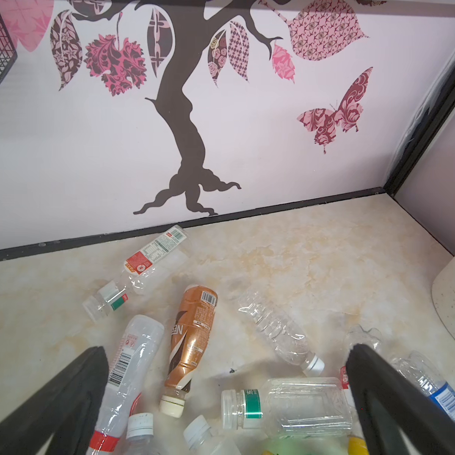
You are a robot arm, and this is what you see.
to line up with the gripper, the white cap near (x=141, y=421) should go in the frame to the right.
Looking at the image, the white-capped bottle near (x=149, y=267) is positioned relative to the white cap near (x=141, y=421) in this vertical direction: up.
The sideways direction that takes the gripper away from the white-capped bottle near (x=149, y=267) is right.
